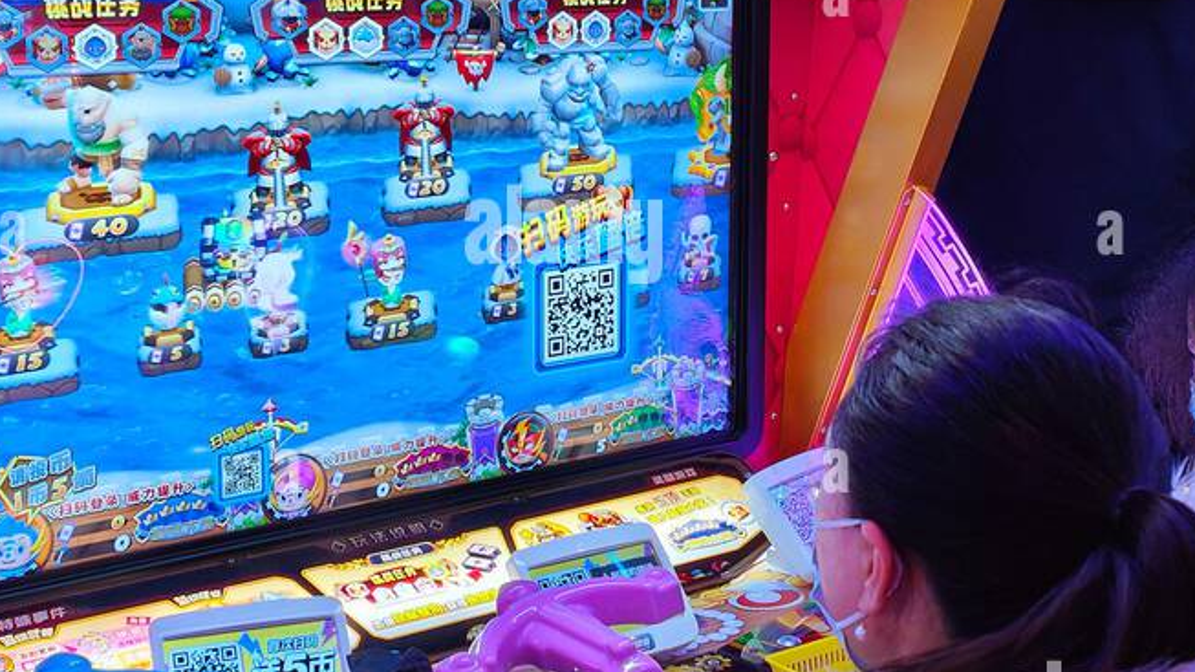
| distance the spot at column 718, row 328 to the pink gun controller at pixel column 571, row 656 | 0.65 m |
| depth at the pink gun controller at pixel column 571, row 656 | 1.63 m |
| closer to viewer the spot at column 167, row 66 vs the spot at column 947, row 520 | the spot at column 947, row 520 |
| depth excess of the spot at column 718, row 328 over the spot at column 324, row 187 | 0.32 m |
